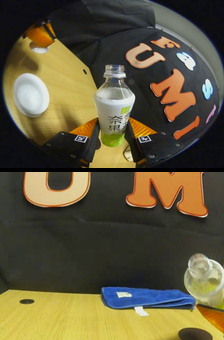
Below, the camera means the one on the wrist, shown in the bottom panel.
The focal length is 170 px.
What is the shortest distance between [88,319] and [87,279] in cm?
25.3

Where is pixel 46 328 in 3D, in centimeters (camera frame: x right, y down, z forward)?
(-15.8, 20.1, 36.2)

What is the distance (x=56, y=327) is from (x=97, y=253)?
0.370m

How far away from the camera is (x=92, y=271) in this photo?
68.2cm

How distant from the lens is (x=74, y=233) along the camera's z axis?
2.102 feet

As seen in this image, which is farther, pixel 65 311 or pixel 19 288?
pixel 19 288

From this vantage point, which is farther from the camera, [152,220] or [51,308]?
[152,220]

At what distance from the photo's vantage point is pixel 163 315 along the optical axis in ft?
1.700

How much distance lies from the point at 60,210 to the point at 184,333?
624 millimetres

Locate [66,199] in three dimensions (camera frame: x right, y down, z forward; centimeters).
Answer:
(-16.5, -25.2, 61.7)

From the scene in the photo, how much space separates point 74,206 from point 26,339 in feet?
1.764

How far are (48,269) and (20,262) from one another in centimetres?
11.9

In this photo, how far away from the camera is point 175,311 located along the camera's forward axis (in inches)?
21.82

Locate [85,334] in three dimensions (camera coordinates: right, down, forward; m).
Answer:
(-0.056, 0.209, 0.360)

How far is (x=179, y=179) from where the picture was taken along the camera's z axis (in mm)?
639

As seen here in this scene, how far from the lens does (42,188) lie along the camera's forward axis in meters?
0.592

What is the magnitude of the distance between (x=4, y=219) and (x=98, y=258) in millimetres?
428

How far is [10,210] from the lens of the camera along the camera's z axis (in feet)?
1.886

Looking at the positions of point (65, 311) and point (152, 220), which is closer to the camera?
point (65, 311)

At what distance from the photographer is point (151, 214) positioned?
2.193 feet

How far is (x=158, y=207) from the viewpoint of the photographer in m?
0.664
